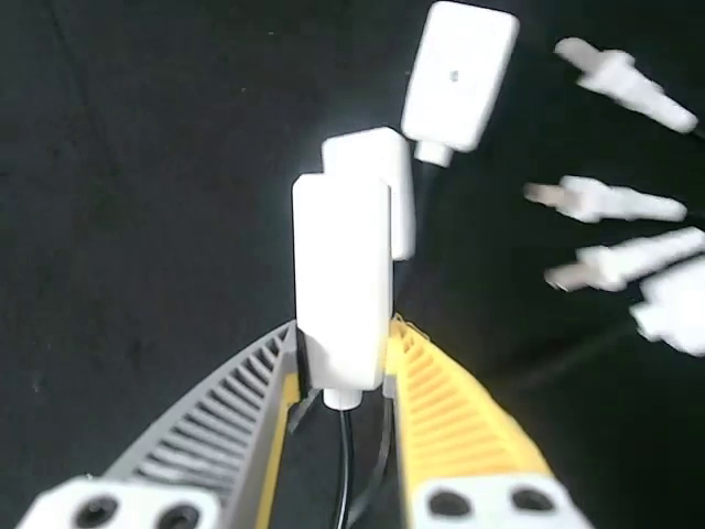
Operator: Estimate the camera's range to the point at <543, 500>. Roughly is fine. Spell it out.
Robot: Seven centimetres
Operator: Tell me which of the point at <368, 509> and the outlet socket at <344, 266> sits nearer to the lens.
Robot: The outlet socket at <344, 266>
Operator: Depth to the point at <102, 190>, please. Roughly is fine. Spell it out.
Robot: Twenty-four centimetres
Operator: camera to the point at <68, 321> distance pls
Roughly is fine. Spell it out.
Robot: Twenty-four centimetres
Operator: What is the distance between the point at <120, 119> and the outlet socket at <344, 266>, measured point to point? Roughly is fine. Spell it out.
Robot: Seventeen centimetres
